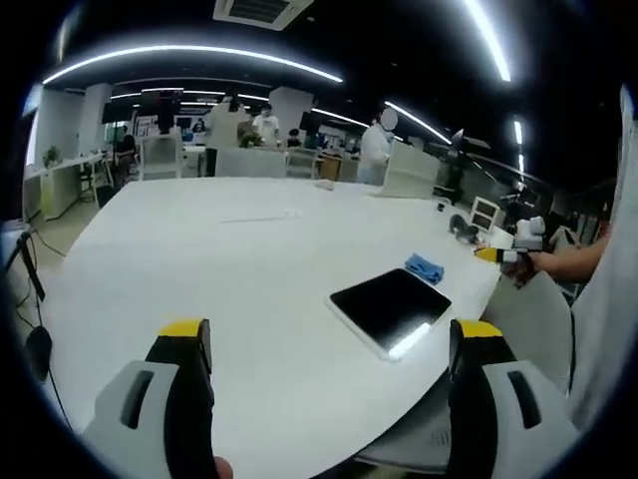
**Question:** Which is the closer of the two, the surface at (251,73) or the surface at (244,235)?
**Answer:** The surface at (244,235) is in front.

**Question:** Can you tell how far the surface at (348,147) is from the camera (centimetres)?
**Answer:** Its depth is about 580 cm.

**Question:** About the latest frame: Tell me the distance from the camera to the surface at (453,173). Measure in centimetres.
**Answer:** It's roughly 212 cm from the lens.

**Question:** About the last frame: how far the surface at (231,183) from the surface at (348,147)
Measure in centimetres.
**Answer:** Somewhere around 539 cm.

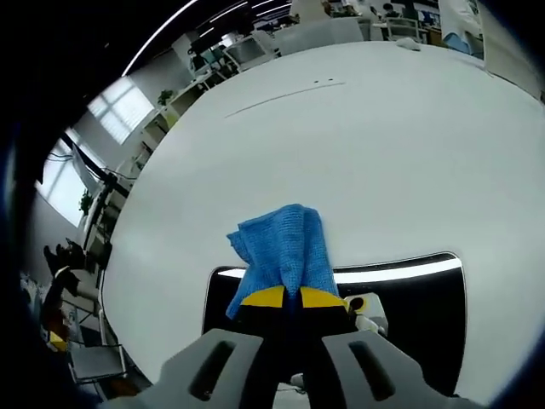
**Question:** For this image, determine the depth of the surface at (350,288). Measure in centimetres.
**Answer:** About 11 cm.

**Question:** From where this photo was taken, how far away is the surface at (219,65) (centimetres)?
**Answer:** About 266 cm from the camera.

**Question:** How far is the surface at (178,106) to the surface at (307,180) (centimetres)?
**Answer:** About 397 cm, straight-line.

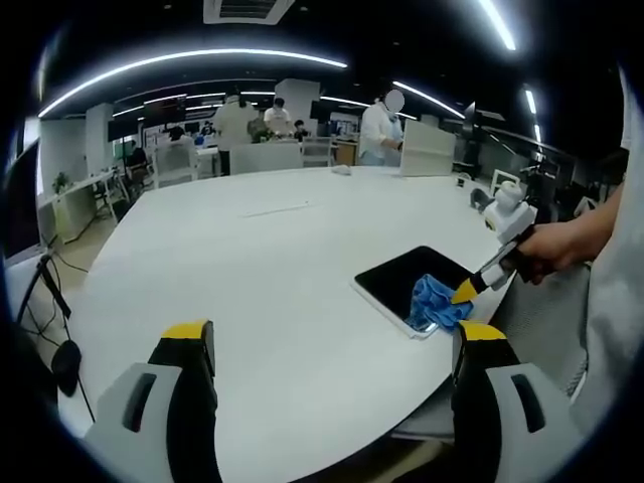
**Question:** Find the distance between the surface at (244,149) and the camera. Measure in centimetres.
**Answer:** The depth is 110 cm.

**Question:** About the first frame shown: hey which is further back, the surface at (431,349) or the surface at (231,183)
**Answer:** The farther one is the surface at (231,183).

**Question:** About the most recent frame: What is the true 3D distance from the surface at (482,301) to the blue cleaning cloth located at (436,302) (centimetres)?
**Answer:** Around 13 cm, point to point.

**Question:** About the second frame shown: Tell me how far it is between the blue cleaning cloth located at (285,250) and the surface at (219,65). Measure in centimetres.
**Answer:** About 412 cm.

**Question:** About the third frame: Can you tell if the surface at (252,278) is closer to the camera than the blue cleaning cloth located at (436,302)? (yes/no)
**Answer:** No.

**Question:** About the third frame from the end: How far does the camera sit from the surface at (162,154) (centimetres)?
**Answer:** The depth is 138 cm.

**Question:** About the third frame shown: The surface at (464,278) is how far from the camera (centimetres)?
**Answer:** It's roughly 38 cm from the lens.

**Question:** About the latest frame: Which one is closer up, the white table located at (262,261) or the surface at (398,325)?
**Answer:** Closer: the surface at (398,325)

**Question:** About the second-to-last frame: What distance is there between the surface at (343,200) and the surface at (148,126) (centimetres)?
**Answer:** Somewhere around 510 cm.

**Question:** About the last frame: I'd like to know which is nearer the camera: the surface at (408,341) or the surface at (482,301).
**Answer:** Should be the surface at (408,341).

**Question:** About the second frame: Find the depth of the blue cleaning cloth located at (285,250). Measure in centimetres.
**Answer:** Looks like 11 cm.

